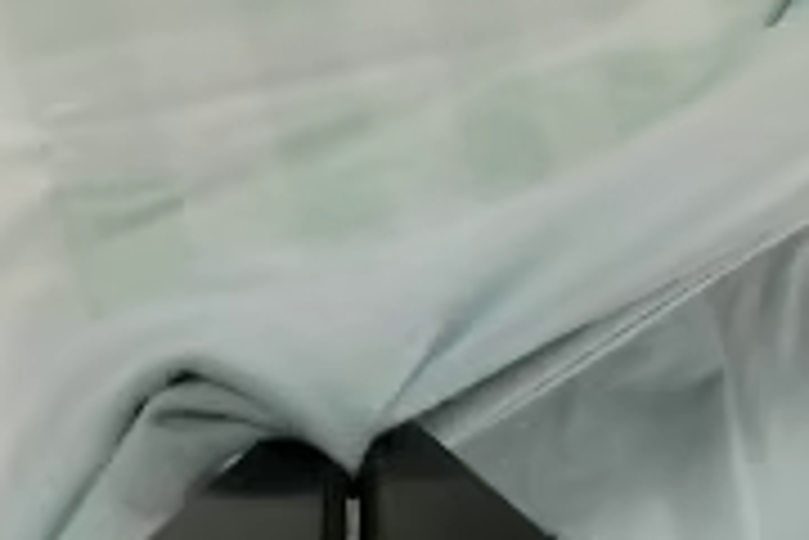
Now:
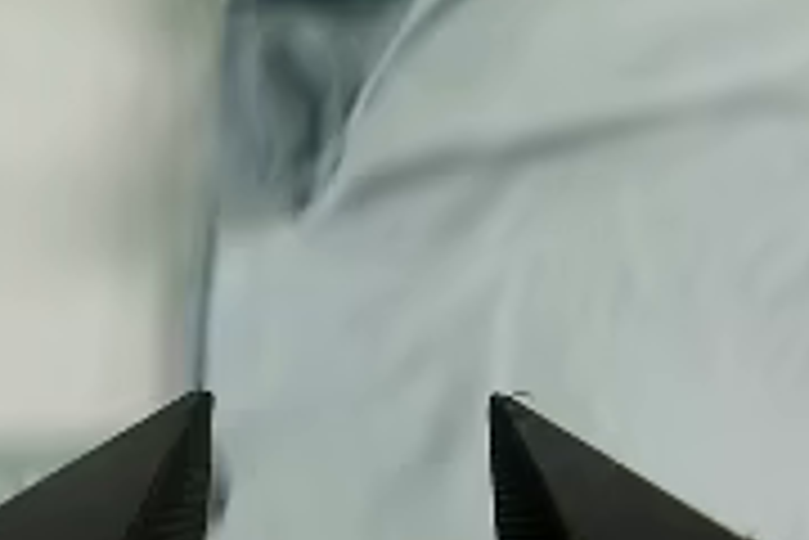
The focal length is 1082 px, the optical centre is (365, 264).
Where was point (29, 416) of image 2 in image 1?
out of view
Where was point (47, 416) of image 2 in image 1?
out of view
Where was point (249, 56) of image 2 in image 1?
out of view
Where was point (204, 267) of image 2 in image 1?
out of view
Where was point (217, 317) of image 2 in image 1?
out of view
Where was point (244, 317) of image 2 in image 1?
out of view
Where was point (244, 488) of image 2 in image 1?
out of view
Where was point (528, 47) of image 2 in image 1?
[68, 283]
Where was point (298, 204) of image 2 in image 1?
out of view
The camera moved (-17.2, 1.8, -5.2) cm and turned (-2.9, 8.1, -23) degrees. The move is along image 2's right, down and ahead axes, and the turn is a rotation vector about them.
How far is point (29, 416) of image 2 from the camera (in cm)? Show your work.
In image 1: out of view, so can't triangulate
Depth ≈ 27.4 cm
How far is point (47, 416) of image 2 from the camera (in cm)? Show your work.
In image 1: out of view, so can't triangulate
Depth ≈ 27.8 cm
